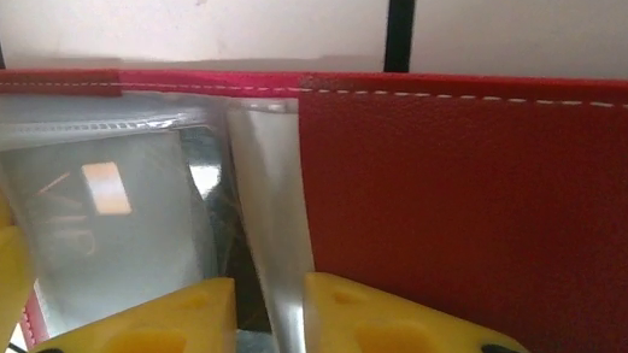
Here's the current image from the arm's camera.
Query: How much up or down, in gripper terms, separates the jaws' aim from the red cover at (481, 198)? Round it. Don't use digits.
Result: Three centimetres up.
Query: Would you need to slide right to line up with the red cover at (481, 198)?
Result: Yes.
